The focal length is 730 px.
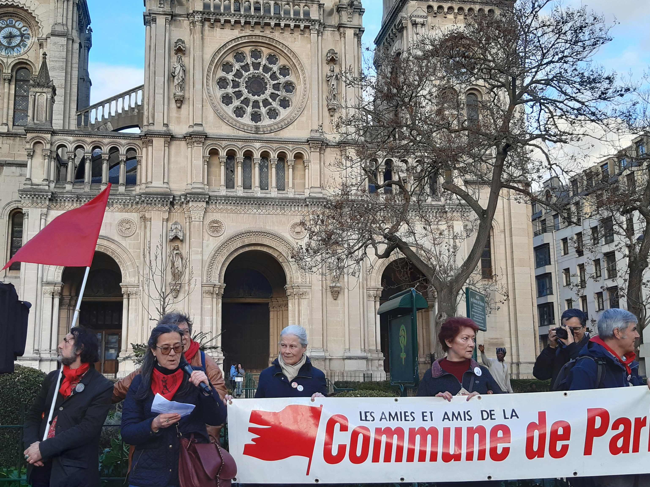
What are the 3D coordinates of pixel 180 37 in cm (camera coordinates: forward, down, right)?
(3124, -886, -621)

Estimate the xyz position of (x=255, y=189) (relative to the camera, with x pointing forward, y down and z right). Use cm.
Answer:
(3018, -223, -287)

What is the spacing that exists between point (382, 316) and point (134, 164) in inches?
536

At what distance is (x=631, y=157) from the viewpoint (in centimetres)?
1747

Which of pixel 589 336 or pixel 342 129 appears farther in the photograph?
pixel 342 129

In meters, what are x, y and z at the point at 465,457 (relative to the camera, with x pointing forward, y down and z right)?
(5.94, 1.72, 1.12)

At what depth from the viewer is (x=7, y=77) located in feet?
105

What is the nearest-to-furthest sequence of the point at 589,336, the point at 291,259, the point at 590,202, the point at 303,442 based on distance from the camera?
the point at 303,442 → the point at 589,336 → the point at 590,202 → the point at 291,259

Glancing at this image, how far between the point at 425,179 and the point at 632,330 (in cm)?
1241

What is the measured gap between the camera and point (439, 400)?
597cm

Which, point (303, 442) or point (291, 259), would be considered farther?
point (291, 259)

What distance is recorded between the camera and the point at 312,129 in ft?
102

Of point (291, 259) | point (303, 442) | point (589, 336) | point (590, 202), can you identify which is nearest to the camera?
point (303, 442)

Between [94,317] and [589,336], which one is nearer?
[589,336]

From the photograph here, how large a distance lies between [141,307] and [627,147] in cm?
1805

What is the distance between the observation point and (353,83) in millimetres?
18659

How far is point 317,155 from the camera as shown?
102ft

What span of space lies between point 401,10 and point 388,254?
20013 millimetres

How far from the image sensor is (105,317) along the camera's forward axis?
32.3 meters

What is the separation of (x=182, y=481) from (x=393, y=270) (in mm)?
28224

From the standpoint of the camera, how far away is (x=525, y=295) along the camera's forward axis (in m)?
32.4

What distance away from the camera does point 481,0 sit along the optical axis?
3223 cm

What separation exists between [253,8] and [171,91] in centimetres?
547
